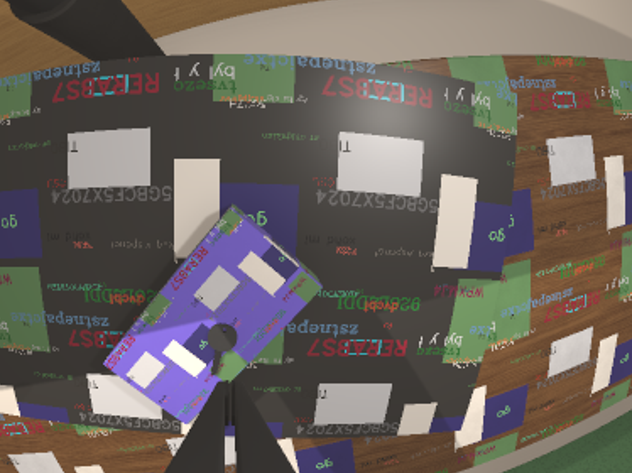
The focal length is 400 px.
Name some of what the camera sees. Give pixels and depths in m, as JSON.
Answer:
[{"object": "box", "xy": [203, 299], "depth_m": 0.338}, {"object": "key", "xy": [220, 342], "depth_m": 0.344}]

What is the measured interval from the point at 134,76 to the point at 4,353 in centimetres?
34.4

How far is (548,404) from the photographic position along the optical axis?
48.2 centimetres

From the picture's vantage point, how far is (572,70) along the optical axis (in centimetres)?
40.1

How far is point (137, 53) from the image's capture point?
0.51 metres

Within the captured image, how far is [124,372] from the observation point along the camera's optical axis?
0.34m

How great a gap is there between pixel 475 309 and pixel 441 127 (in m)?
0.20

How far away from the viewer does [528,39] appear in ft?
3.35

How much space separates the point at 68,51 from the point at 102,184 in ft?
2.09

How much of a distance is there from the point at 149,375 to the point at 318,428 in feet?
0.67

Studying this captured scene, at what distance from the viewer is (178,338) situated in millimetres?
341

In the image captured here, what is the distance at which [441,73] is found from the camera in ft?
1.24

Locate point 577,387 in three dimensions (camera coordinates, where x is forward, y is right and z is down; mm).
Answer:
(487, 398, 198)

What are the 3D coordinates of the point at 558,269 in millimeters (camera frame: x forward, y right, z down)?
(441, 302, 29)

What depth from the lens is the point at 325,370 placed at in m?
0.41
